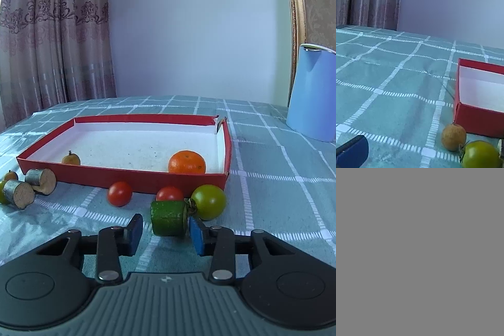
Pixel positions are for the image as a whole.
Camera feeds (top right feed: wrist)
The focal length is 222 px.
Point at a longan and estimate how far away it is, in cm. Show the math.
Position in the image: (453, 136)
Endpoints: (447, 150), (460, 125)
Size in the image = sqrt((460 - 447)^2 + (150 - 125)^2) = 28 px
Physical size: about 2.6 cm
Distance from the camera = focal length * physical size / size in the image = 222 * 2.6 / 28 = 20.6 cm
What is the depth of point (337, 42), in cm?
49.2
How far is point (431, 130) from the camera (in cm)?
23.0
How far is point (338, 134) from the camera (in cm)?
18.9
